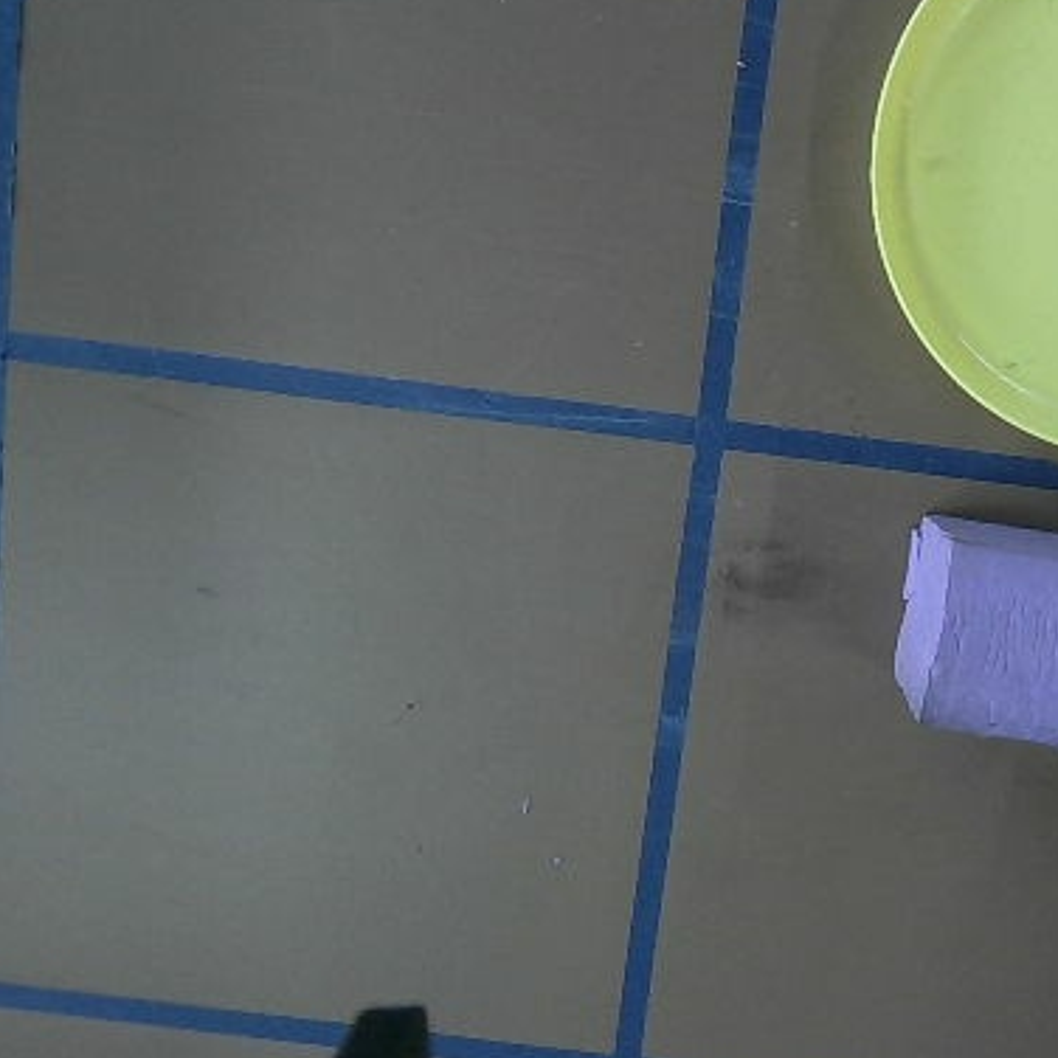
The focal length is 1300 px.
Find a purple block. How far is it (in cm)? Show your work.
Position in the image: (1017, 620)
Edges: (1000, 734), (1029, 531)
Span in pixels = sqrt((1029 - 1000)^2 + (734 - 531)^2) = 205 px
Physical span: about 6.6 cm
Depth = focal length * physical span / span in pixels = 1300 * 6.6 / 205 = 41.9 cm
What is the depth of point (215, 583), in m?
0.450
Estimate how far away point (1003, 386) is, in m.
0.429
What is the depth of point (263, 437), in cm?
44.1
